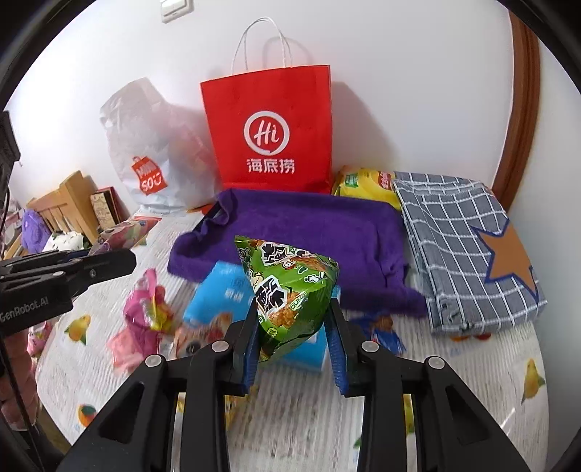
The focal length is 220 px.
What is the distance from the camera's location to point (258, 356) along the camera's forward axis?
8.6cm

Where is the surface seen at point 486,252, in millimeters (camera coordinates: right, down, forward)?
(337, 12, 285)

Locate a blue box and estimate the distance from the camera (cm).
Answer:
(217, 290), 23.0 cm

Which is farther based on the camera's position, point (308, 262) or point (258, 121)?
point (258, 121)

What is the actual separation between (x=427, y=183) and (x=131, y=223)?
1.569ft

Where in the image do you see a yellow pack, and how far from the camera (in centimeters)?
[363, 181], 41.8 centimeters

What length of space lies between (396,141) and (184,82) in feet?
1.66

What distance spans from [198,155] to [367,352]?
0.48m

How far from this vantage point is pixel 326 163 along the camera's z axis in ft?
1.21

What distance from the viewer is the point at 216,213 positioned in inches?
15.91

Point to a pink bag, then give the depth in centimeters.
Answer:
[145, 312], 21.4 centimeters

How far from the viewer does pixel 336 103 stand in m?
0.38

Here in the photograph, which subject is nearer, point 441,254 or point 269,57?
point 441,254

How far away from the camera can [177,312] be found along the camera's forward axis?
27.6 cm

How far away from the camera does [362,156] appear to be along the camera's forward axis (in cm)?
45.6

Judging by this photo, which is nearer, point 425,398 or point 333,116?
point 425,398

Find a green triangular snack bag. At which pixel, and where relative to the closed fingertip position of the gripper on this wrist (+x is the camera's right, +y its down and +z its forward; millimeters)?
[286, 286], offset (-4, -20, -39)

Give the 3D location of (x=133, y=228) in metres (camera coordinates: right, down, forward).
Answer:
(-0.118, -0.013, 0.132)

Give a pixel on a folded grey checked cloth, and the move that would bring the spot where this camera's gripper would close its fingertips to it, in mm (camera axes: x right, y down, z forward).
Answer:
(464, 247), offset (285, -34, 169)

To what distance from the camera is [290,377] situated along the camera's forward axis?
212 millimetres

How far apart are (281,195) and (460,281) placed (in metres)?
0.34

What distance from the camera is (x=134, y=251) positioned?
1.232ft
